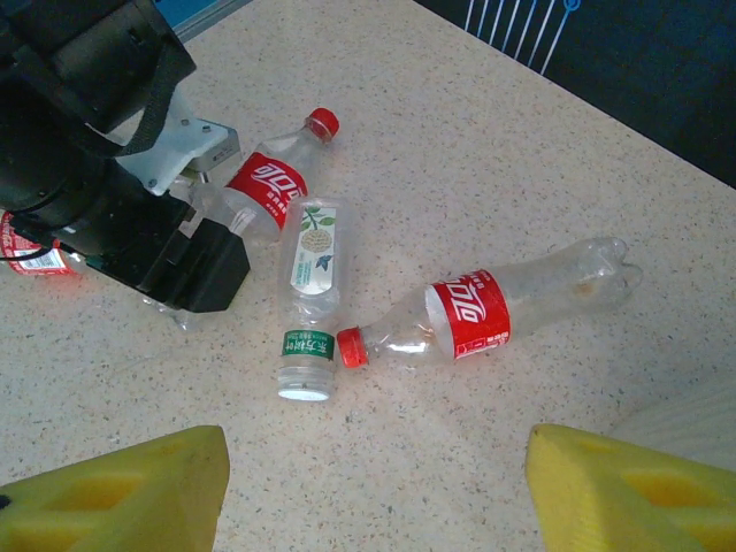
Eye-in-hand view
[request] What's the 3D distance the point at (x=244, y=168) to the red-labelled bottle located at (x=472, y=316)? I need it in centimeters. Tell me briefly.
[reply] 23.2 cm
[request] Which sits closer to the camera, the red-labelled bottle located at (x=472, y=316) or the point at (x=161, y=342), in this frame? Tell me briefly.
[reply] That would be the red-labelled bottle located at (x=472, y=316).
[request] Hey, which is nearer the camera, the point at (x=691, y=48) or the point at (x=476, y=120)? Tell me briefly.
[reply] That would be the point at (x=691, y=48).
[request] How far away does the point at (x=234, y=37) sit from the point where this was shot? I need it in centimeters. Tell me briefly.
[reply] Its depth is about 54.5 cm.
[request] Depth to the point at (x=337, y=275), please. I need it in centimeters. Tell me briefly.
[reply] Its depth is about 35.0 cm.
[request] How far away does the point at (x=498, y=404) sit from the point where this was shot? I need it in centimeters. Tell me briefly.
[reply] I'd say 36.0 cm.
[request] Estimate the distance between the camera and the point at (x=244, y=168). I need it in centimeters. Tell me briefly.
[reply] About 39.4 cm.
